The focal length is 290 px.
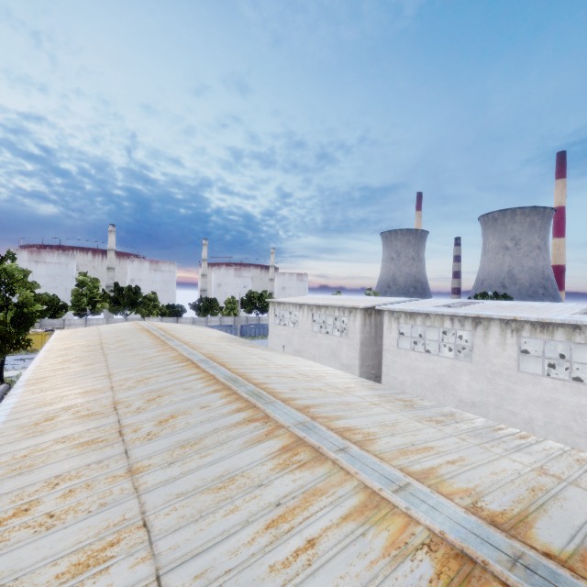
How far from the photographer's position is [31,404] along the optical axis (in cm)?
929

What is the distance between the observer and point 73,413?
848cm

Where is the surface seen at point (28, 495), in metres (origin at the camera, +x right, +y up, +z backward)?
(-4.66, -3.56, -5.17)

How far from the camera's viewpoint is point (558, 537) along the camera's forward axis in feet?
13.3

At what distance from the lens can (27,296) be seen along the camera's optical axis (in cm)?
2647

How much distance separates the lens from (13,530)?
4434mm

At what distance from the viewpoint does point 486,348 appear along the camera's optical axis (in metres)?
18.2

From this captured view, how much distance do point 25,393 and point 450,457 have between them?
13.5 m

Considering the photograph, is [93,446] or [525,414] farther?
[525,414]

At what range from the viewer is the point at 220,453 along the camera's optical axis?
6.06 m

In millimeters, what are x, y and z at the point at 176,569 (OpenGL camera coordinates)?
(-1466, -3455, -3680)

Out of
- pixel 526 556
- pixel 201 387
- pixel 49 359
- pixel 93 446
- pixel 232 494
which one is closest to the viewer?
pixel 526 556

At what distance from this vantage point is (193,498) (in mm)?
4855

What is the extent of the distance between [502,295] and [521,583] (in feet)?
186

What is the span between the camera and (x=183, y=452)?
6176 mm

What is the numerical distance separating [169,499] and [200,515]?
75 cm

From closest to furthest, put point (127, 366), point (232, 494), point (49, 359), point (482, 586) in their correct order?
point (482, 586) → point (232, 494) → point (127, 366) → point (49, 359)

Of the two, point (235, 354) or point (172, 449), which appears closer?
point (172, 449)

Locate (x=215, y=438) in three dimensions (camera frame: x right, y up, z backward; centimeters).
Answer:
(-177, -329, -663)

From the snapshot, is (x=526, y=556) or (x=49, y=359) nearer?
(x=526, y=556)

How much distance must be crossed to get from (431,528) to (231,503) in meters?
2.97

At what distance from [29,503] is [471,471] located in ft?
26.1

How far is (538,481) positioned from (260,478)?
533 cm
